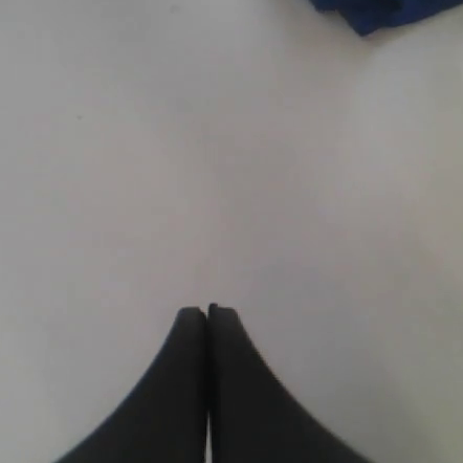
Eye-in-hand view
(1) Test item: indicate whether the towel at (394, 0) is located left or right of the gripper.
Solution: Right
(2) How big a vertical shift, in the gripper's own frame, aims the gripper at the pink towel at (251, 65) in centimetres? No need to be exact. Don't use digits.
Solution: Not in this picture
